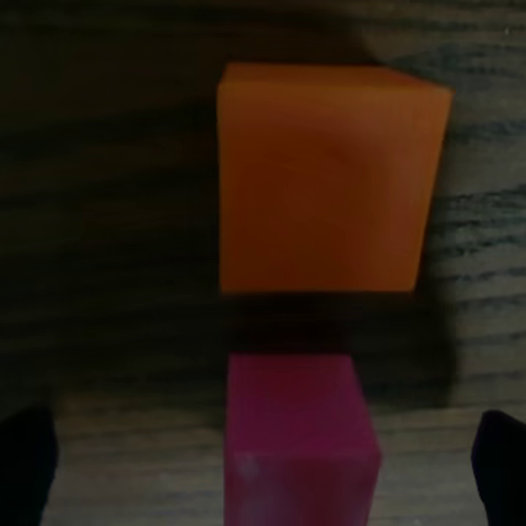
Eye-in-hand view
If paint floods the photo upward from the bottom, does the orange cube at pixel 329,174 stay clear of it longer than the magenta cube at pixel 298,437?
yes
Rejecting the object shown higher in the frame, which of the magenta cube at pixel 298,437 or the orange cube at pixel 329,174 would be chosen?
the magenta cube
